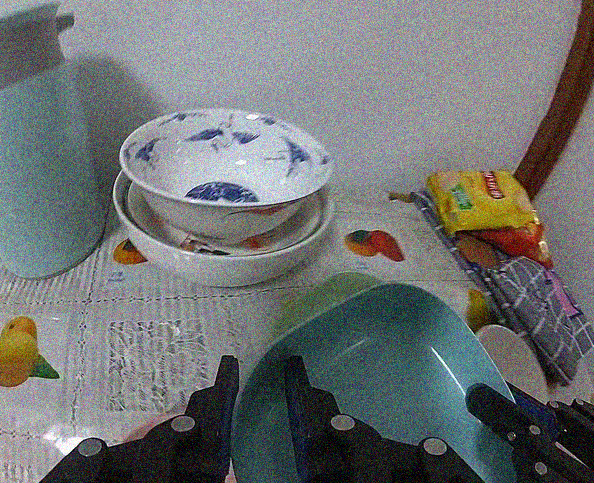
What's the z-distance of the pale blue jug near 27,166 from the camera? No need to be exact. about 15cm
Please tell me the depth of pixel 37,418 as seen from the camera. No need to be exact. about 13cm
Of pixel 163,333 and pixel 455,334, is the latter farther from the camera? no
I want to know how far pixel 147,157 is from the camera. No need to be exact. about 25cm
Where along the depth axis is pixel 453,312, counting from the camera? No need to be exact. about 15cm
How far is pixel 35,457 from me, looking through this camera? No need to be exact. about 11cm
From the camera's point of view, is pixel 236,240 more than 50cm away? no
